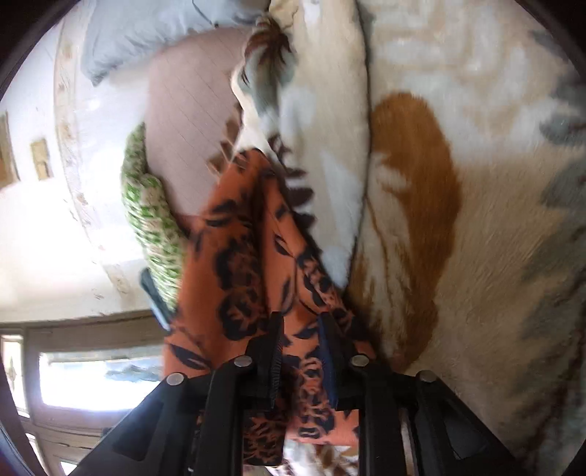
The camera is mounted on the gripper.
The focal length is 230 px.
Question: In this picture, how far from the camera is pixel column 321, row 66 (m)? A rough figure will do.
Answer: 0.11

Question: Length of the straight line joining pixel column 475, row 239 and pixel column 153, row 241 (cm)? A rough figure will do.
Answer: 58

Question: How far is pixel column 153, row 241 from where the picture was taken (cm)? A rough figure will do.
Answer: 47

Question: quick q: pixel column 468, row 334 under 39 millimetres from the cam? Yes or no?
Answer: no

